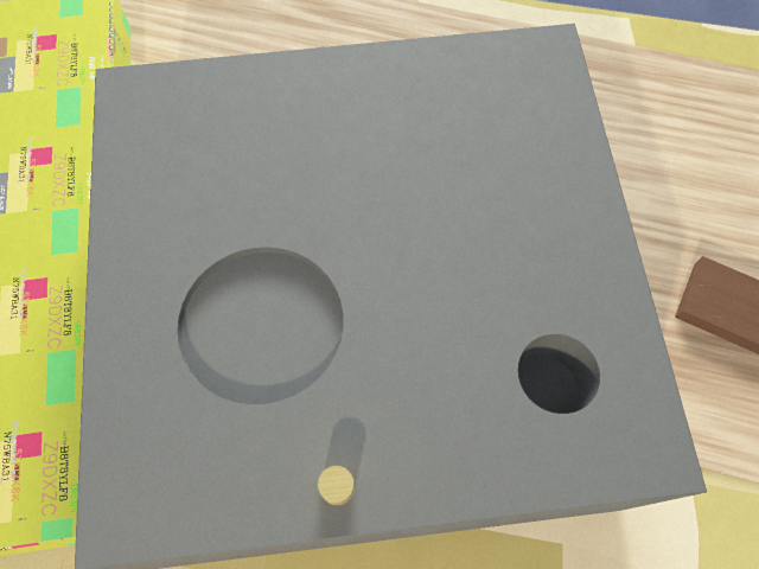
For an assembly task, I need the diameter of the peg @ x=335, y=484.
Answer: 0.01 m
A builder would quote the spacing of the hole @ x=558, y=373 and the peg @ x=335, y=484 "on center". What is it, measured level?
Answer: 0.07 m
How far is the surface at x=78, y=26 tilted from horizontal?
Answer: 0°
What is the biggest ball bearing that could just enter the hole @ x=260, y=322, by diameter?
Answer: 0.05 m
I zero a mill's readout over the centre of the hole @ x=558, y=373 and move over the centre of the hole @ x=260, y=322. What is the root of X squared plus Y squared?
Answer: 0.09 m
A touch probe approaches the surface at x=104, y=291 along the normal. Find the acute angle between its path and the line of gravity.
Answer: 0°
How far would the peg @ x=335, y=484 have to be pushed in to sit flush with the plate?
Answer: 0.01 m
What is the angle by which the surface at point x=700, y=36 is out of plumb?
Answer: 90°
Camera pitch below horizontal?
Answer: 68°
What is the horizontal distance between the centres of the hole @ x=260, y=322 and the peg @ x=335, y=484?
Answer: 0.06 m
